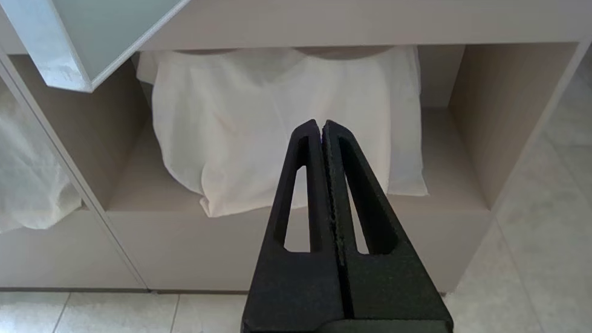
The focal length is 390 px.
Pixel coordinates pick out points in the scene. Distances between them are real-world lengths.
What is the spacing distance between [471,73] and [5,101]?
3.322 ft

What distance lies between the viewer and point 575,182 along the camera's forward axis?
135.4cm

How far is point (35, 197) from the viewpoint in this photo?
0.848 m

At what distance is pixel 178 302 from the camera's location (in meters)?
1.128

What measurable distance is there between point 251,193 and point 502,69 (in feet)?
1.815

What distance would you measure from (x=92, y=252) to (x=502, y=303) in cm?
110.5

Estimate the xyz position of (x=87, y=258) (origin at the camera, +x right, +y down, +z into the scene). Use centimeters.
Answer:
(-53.6, 23.8, 100.1)

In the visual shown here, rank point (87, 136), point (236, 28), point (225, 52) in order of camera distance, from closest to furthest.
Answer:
point (236, 28) → point (225, 52) → point (87, 136)

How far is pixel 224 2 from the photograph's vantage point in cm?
49.2

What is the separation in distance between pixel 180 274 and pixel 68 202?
0.350 m

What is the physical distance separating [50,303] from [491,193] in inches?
47.80

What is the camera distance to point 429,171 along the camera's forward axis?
898 mm

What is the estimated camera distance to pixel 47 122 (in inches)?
26.07

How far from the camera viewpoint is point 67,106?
714 millimetres

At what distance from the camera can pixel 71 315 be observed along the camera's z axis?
111.0 cm

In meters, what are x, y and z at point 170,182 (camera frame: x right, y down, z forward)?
(-0.288, 0.037, 0.897)

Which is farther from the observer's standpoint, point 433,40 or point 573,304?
point 573,304

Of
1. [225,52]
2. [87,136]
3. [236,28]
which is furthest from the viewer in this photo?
[87,136]

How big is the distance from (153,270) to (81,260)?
18.2 centimetres

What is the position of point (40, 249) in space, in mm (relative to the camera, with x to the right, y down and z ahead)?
(-639, 207, 968)

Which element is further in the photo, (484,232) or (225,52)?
(484,232)

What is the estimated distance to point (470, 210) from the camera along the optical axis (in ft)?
2.707

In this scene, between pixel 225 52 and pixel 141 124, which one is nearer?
pixel 225 52
